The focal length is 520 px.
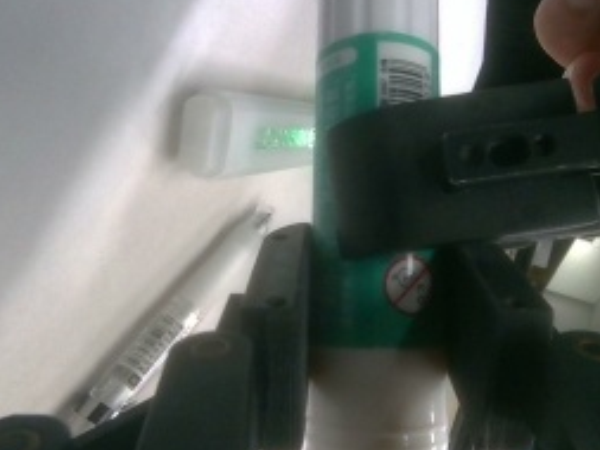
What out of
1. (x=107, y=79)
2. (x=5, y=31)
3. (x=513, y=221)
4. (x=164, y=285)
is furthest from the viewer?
(x=164, y=285)

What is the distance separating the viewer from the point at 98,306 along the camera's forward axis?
137mm

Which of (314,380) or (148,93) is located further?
(148,93)

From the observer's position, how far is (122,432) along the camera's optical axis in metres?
0.07

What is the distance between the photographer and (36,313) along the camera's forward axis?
0.391ft

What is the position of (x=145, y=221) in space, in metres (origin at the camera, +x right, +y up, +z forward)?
(-0.042, 0.001, 0.144)

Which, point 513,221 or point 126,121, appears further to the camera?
point 126,121

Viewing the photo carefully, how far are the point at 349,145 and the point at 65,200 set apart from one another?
0.07 meters

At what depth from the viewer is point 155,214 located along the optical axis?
0.15m

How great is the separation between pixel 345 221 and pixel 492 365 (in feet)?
0.09

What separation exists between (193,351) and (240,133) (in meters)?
0.09

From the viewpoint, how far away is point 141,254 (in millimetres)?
147

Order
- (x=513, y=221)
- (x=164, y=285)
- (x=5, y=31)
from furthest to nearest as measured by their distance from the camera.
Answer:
(x=164, y=285)
(x=5, y=31)
(x=513, y=221)

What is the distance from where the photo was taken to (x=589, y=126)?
70 mm

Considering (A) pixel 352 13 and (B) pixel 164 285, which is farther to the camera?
(B) pixel 164 285

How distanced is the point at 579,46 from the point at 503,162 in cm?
6.2

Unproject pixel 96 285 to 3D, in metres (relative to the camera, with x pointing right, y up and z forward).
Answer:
(-0.051, -0.015, 0.133)

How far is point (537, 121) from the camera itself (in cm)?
6.2

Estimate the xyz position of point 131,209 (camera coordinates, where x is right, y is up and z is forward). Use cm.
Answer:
(-4.4, 0.4, 13.7)

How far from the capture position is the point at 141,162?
136mm

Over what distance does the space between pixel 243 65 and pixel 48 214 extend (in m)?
0.08

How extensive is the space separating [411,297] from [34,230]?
0.08 meters

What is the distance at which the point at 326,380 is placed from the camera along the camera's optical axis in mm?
76
